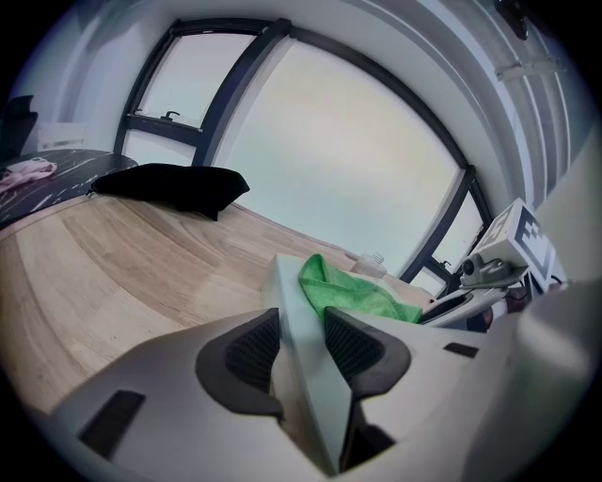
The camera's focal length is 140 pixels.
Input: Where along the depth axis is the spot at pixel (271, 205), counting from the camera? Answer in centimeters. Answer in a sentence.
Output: Measured from the camera, the spot at pixel (271, 205) is 80.6 cm away.
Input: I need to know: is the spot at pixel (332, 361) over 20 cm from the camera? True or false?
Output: false
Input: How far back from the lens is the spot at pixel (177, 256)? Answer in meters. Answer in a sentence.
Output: The range from the camera to the spot at pixel (177, 256) is 0.147 m.
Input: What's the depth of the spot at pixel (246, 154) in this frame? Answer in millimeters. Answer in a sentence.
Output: The distance from the camera to the spot at pixel (246, 154) is 685 mm.
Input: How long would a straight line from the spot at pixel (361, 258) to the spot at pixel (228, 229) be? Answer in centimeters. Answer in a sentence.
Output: The vector from the spot at pixel (361, 258) to the spot at pixel (228, 229) has a length of 28.5 cm.
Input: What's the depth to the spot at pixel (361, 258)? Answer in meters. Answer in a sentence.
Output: The spot at pixel (361, 258) is at a depth of 0.295 m.
